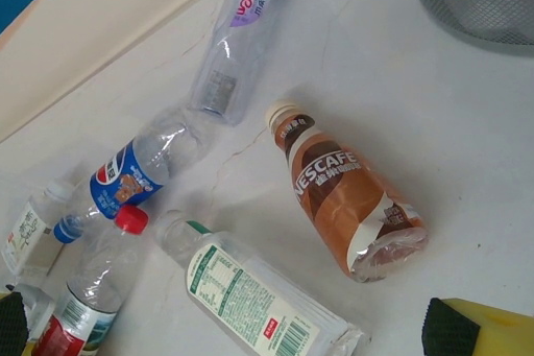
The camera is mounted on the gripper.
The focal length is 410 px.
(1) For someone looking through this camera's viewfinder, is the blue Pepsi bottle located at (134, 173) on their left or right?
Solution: left
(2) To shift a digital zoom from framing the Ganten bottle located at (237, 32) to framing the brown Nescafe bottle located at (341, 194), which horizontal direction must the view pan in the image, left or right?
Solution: right
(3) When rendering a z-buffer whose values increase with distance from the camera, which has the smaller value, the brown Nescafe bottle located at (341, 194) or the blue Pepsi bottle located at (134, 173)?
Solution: the brown Nescafe bottle
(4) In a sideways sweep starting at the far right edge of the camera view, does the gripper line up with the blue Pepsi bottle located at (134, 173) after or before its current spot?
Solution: after
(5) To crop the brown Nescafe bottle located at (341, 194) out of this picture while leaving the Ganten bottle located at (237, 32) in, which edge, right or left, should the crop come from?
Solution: right
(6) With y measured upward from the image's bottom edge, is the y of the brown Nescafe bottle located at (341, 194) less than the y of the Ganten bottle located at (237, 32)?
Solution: yes
